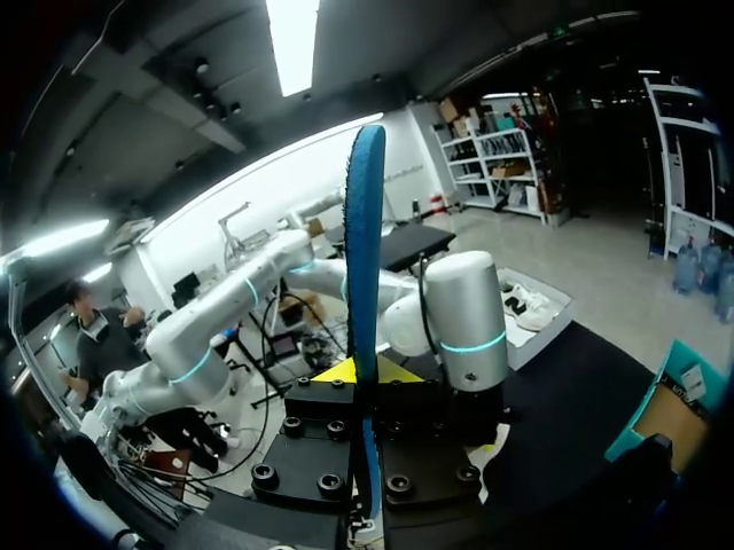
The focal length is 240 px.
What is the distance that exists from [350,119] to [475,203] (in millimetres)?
3062

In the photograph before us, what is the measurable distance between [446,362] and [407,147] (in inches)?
204.70

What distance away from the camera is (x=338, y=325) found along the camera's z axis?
8.422 feet

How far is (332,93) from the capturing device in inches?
155.81

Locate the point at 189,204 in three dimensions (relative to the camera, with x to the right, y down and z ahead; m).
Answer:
(-3.740, -1.372, 3.928)

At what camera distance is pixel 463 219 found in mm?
4356

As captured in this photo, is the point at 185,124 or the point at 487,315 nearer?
the point at 487,315

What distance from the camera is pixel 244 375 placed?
240.5 cm

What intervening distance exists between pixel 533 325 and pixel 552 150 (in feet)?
10.844

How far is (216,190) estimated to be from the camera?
4.063 metres

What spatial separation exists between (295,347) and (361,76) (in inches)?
186.91

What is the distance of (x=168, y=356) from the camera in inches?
11.17

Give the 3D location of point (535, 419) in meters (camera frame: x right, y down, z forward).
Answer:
(0.414, 0.374, 0.412)

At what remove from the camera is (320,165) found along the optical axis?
4.451 metres

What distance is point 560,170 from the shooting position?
2492mm

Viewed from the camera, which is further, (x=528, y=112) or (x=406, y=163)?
(x=406, y=163)

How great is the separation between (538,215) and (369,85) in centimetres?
415.7

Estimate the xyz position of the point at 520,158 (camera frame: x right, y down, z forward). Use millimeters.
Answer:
(2344, -1731, 2946)

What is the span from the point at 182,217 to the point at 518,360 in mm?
5855

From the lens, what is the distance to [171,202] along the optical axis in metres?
3.870

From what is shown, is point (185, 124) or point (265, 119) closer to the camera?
point (185, 124)

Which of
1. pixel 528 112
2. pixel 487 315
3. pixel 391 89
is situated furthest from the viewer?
pixel 391 89

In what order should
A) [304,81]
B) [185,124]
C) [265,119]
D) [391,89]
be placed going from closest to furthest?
[304,81]
[185,124]
[265,119]
[391,89]
